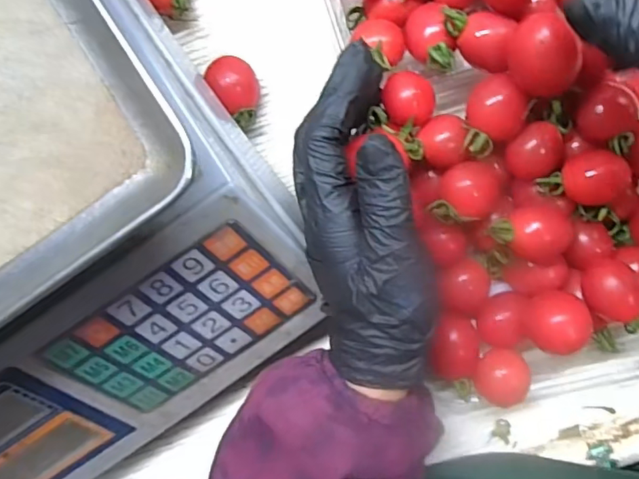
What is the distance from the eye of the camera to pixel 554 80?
0.711ft

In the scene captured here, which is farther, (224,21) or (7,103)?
(224,21)

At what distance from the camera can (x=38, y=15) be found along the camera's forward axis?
209mm

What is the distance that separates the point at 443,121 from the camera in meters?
0.251

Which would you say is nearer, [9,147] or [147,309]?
[9,147]

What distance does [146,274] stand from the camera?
0.246 meters

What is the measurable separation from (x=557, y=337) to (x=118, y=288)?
20.1cm

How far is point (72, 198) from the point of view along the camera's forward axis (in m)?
0.213

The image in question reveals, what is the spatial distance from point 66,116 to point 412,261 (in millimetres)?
146

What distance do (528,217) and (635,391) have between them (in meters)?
0.128

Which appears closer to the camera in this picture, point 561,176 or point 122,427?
point 561,176

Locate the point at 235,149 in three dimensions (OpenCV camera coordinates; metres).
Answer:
(-0.039, -0.043, 0.249)

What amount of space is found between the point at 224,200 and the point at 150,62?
0.217 feet

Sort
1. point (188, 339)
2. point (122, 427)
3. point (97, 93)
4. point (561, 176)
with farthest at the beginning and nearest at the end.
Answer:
point (122, 427), point (188, 339), point (561, 176), point (97, 93)

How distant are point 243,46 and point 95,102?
0.145m

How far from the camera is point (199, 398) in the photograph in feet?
1.005

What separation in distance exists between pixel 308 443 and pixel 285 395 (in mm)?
23

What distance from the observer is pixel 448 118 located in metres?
0.250

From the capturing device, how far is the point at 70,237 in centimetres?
21.2

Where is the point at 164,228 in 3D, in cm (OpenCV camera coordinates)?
(-6.5, -0.6, 23.5)

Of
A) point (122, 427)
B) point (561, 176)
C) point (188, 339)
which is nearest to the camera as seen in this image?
point (561, 176)

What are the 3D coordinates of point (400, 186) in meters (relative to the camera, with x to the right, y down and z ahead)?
(0.032, -0.021, 0.201)

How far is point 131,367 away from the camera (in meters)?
0.278
